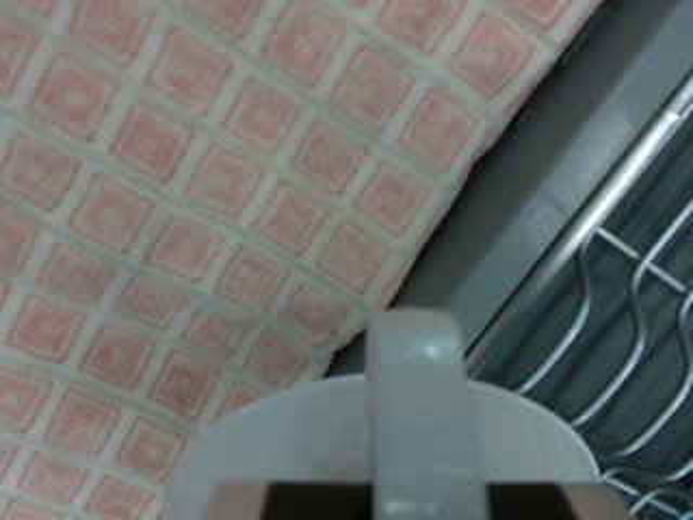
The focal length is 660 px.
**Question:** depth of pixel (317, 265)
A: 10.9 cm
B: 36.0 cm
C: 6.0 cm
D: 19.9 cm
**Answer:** D

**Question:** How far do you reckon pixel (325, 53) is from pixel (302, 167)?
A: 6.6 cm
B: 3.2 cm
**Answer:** B

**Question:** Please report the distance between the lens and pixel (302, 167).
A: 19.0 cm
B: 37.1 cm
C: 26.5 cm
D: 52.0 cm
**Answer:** A

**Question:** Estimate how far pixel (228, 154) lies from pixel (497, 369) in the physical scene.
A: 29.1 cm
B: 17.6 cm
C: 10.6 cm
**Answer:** B

